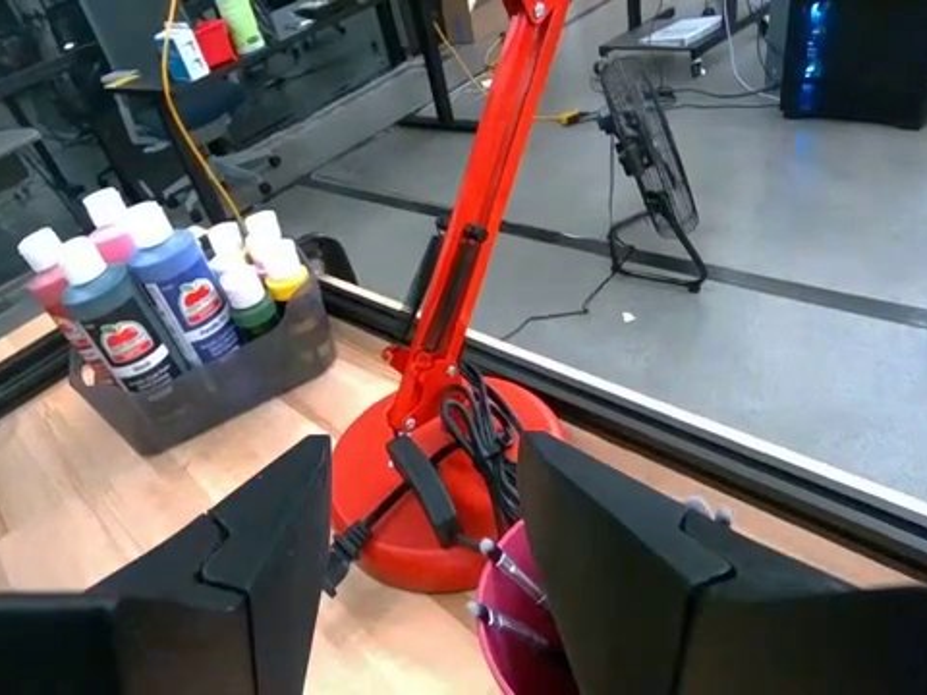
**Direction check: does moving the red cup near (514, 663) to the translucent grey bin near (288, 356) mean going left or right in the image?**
left

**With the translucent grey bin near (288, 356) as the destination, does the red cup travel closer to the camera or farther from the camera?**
farther

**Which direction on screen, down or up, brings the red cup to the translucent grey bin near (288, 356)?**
up

